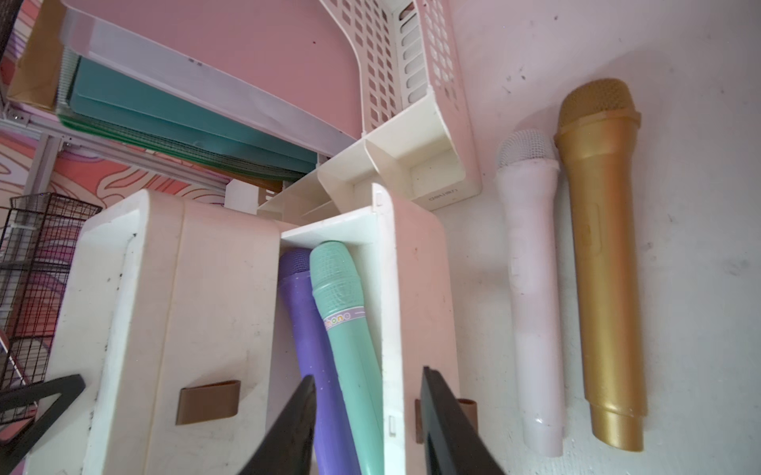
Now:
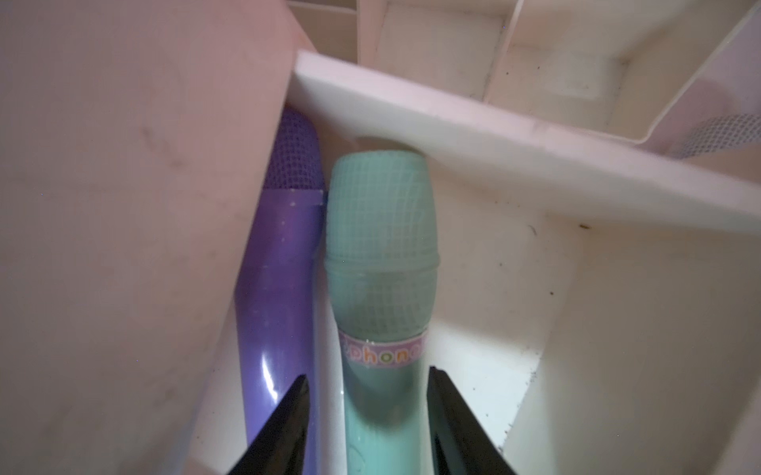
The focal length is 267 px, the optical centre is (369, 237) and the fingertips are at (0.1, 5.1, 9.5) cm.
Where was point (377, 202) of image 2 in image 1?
[314, 264]
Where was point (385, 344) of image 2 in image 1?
[331, 315]
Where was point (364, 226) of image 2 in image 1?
[316, 274]
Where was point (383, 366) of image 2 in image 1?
[334, 325]
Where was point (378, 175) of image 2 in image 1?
[317, 254]
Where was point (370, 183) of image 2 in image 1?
[315, 258]
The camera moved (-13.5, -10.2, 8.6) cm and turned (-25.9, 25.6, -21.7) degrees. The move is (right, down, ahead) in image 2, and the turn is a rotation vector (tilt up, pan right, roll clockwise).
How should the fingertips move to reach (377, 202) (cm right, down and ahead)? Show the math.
Same point in image 1: (314, 264)
Lens distortion: small
With the camera's turn undone = (314, 264) rotated by (25.9, -25.6, 21.7) degrees = (173, 71)
Parallax in x = 173 − 377 = -204 px
Pixels from centre = 173 − 369 = -196 px
Depth = (focal length × move right − pixels from centre × move ahead) / parallax = (267 × (-13.5) − (-196) × 8.6) / (-204) = (-3604.5 − (-1685.6)) / (-204) = -1918.9 / (-204) = 9.4 cm
Right of the camera = (x − centre x) × depth / focal length = (377 − 369) × 9.4 / 267 = 0.3 cm
Down from the camera = (y − centre y) × depth / focal length = (202 − 237) × 9.4 / 267 = -1.2 cm
Offset = (right, down, depth) − fingertips = (0.3, -1.2, 9.4) − (0.1, 5.1, 9.5) = (0.2, -6.3, -0.1) cm
Between the fingers? no
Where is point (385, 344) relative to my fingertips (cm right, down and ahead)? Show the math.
Same point in image 1: (331, 315)
Lens distortion: small
With the camera's turn undone = (331, 315) rotated by (25.9, -25.6, 21.7) degrees = (185, 146)
Parallax in x = 185 − 385 = -200 px
Pixels from centre = 185 − 369 = -184 px
Depth = (focal length × move right − pixels from centre × move ahead) / parallax = (267 × (-13.5) − (-184) × 8.6) / (-200) = (-3604.5 − (-1582.4)) / (-200) = -2022.1 / (-200) = 10.1 cm
Right of the camera ≈ 0.6 cm
Down from the camera ≈ 3.8 cm
Offset = (right, down, depth) − fingertips = (0.6, 3.8, 10.1) − (0.1, 5.1, 9.5) = (0.5, -1.3, 0.6) cm
Between the fingers? maybe
